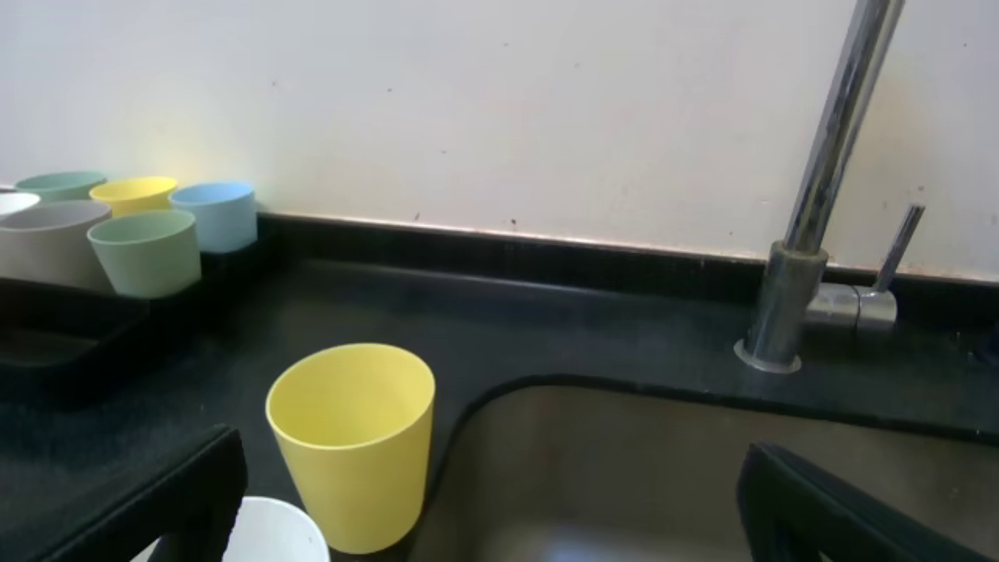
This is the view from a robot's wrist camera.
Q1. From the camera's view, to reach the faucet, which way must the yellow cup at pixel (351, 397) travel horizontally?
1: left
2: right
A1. 2: right

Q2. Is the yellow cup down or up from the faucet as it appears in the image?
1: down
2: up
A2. 1: down

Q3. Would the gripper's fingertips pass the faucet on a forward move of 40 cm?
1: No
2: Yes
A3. 2: Yes

